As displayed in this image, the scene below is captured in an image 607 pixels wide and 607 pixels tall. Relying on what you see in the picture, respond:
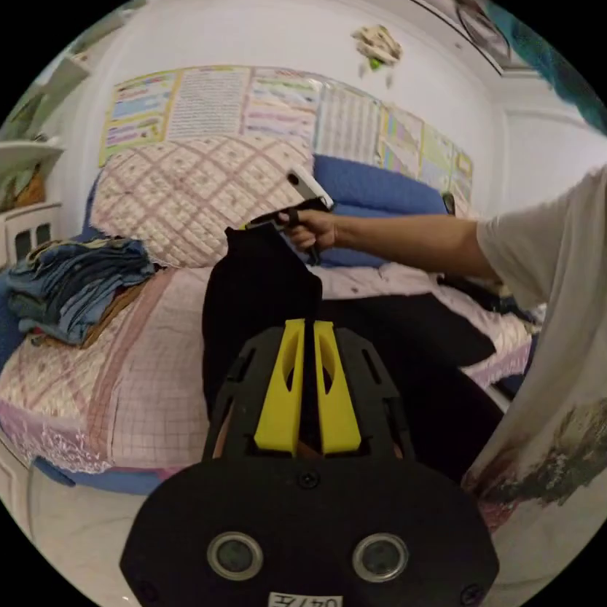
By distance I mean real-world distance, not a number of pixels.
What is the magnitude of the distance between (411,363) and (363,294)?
50.7cm

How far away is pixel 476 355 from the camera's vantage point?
0.59 meters

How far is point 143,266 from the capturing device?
0.83 meters

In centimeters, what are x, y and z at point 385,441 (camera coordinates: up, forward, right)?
(-4.6, 5.5, 2.7)

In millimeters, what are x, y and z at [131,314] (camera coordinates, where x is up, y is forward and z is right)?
(-25, 620, -651)

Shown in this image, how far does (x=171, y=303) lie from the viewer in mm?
708

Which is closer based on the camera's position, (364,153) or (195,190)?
(195,190)

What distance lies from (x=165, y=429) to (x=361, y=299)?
791 millimetres

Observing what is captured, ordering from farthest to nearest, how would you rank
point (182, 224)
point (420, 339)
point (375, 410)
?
1. point (182, 224)
2. point (420, 339)
3. point (375, 410)

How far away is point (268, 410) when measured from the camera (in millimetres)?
68

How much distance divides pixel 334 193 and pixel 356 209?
0.612ft

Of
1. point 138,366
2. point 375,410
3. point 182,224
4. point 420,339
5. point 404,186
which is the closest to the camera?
point 375,410

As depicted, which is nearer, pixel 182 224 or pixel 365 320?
pixel 365 320

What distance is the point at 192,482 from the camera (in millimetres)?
40

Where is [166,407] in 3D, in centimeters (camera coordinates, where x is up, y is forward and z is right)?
(-21.2, 34.3, -29.5)

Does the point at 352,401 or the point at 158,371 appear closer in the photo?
the point at 352,401

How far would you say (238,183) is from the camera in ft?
3.32

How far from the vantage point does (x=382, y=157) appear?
1.77 metres

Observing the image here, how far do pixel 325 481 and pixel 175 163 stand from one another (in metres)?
1.44

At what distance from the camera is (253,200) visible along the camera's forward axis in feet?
3.44

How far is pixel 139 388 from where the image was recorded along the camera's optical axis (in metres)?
0.36

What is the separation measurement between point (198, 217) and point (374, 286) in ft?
3.35

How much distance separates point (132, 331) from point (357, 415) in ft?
2.46
